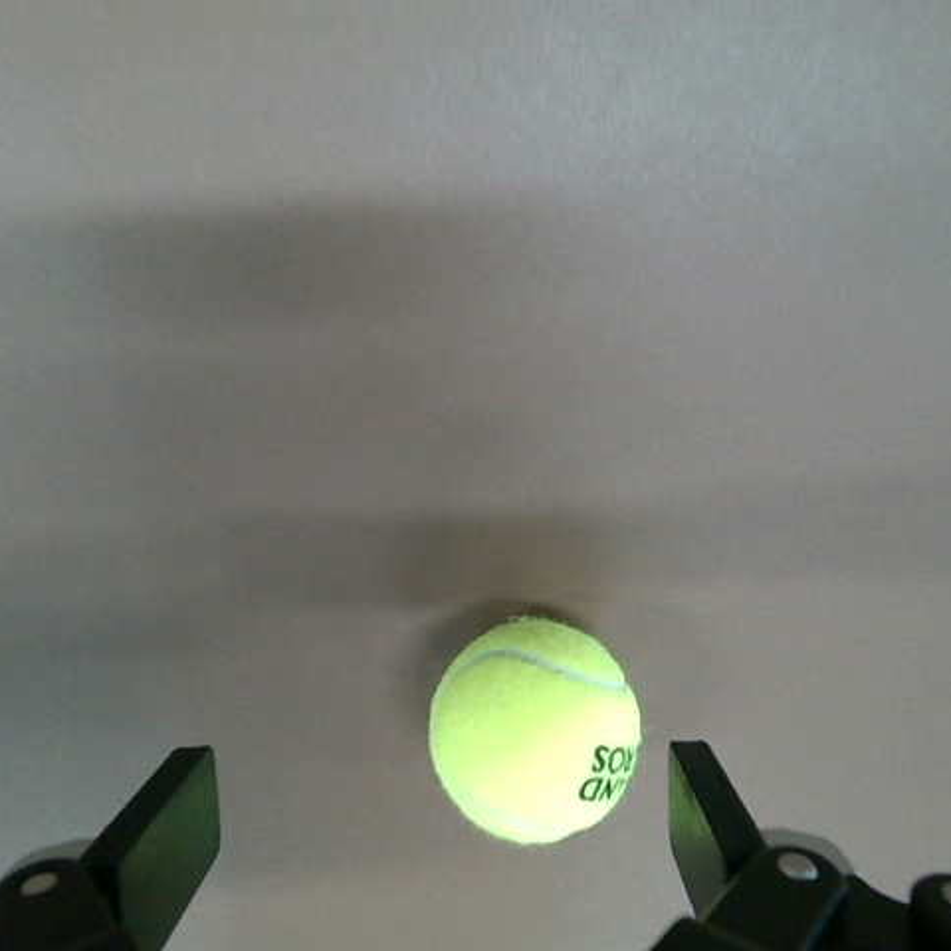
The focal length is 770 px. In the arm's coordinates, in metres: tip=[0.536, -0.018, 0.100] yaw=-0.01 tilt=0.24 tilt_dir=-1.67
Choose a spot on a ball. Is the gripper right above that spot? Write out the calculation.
Ball: at (535, 712)
Where the gripper would land: (464, 546)
Error right in the picture ~ 0.022 m
Error up in the picture ~ -0.031 m
Picture right, in the arm's axes = (cos(yaw), sin(yaw)) = (cos(-0.01), sin(-0.01)) = (1.000, -0.010)
Picture up, in the arm's axes = (-sin(yaw), cos(yaw)) = (0.010, 1.000)
Move = error right * picture right + error up * picture up = 0.022 * (1.000, -0.010) + (-0.031) * (0.010, 1.000) = (0.022, -0.031) m
Target = tip + move = (0.536, -0.018) + (0.022, -0.031) = (0.558, -0.049) m
Length of the move = sqrt(0.022**2 + (-0.031)**2) = 0.038 m
Lined up (within 0.02 m)? 0.038 >= 0.02, so no
